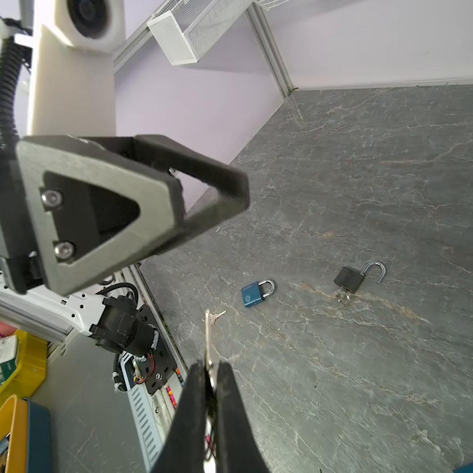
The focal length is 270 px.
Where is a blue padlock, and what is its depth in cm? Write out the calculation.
Pixel: (252, 291)
Opposite edges: (243, 299), (274, 283)
Size in the image = √((274 - 243)² + (299 - 283)²) = 35 px
Actual size ≈ 6.4 cm
Depth = focal length × actual size / size in the image = 270 × 6.4 / 35 = 49.4 cm
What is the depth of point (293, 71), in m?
0.824
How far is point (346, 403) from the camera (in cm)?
33.0
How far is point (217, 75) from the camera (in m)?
0.765
